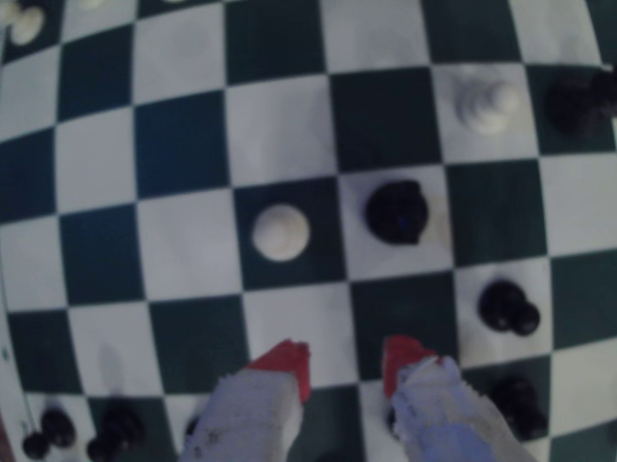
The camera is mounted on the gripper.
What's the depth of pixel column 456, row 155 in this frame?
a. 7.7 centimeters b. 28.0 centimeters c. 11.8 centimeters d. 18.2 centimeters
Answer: d
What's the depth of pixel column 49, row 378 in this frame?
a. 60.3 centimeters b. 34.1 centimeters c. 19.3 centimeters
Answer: c
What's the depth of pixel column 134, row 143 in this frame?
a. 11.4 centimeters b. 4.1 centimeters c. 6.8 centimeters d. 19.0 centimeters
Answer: d
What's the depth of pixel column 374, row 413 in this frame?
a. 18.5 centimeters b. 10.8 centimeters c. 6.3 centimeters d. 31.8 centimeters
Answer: a
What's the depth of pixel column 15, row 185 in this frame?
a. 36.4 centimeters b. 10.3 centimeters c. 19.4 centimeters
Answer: c
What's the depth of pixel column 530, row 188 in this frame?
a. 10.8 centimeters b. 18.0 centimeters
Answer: b
